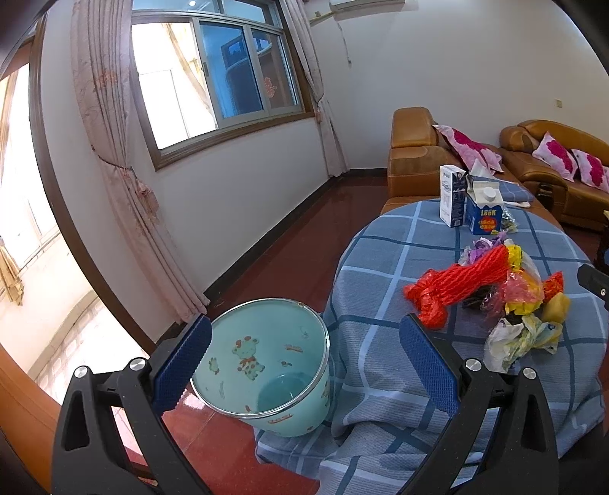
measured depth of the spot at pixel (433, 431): 15.9 centimetres.
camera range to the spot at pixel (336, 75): 209.9 centimetres.
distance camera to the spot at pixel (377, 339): 27.6 centimetres.
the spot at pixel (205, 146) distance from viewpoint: 119.9 centimetres.
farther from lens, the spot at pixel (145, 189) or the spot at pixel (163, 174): The spot at pixel (163, 174).
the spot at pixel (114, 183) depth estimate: 71.2 centimetres.
